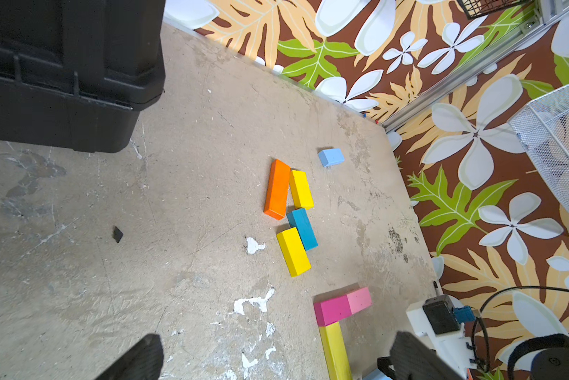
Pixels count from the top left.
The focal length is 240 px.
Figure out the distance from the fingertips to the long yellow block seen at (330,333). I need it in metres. 0.265 metres
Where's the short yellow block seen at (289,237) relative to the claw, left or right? right
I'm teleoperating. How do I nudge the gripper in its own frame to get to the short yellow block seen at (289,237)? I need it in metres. right by 0.011 metres, down by 0.096 metres, forward by 0.225 metres
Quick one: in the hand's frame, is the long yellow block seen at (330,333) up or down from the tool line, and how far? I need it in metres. down by 0.200 metres
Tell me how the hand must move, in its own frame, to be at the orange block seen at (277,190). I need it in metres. left by 0.006 metres, down by 0.048 metres, forward by 0.271 metres
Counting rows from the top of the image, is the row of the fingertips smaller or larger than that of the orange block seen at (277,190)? larger
